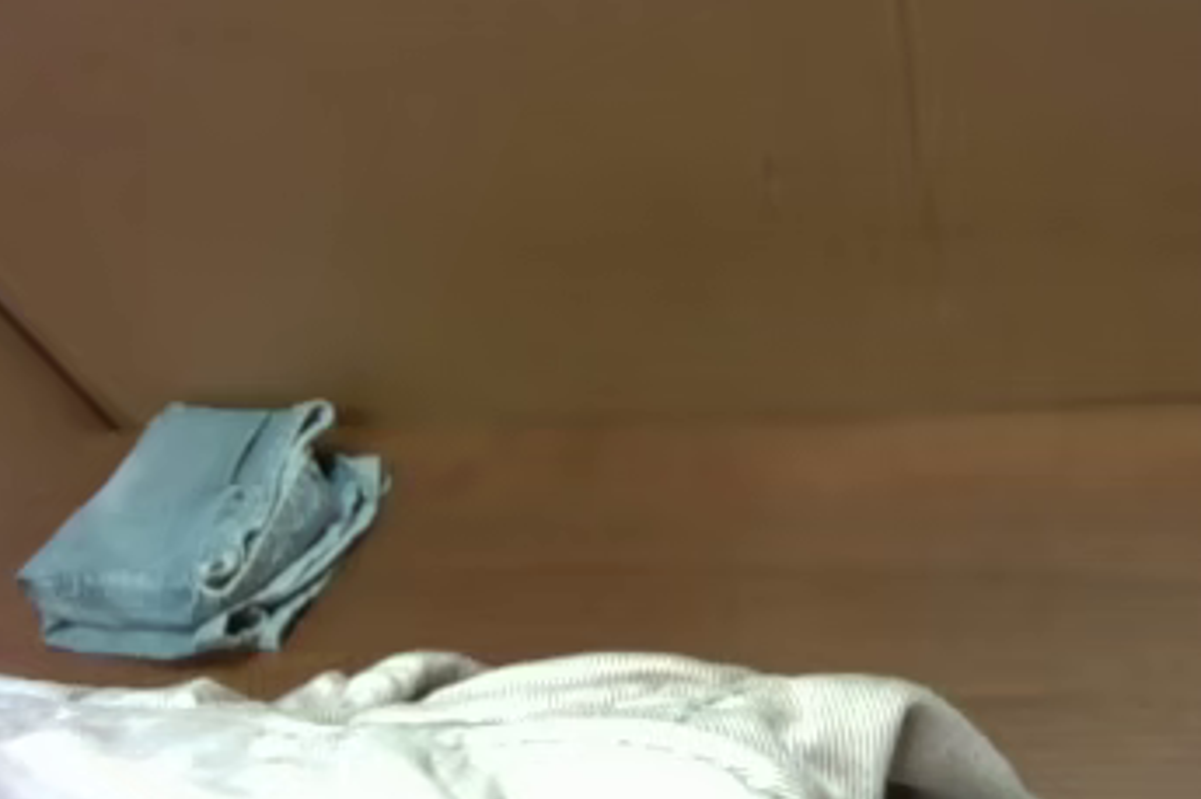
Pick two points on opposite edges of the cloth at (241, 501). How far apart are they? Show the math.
Real span ≈ 26.5 cm
Edges: (109, 653), (325, 406)
Span in pixels = √((325 − 109)² + (653 − 406)²) = 328 px
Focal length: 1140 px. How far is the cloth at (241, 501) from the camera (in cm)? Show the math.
Distance from the camera = focal length × real span ÷ span in pixels = 1140 × 26.5 ÷ 328 = 92.1 cm
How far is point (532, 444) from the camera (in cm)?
98.8
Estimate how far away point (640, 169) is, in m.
0.765
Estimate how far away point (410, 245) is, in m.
0.863
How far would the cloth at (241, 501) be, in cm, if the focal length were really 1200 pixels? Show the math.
Distance from the camera = focal length × real span ÷ span in pixels = 1200 × 26.5 ÷ 328 = 97.0 cm
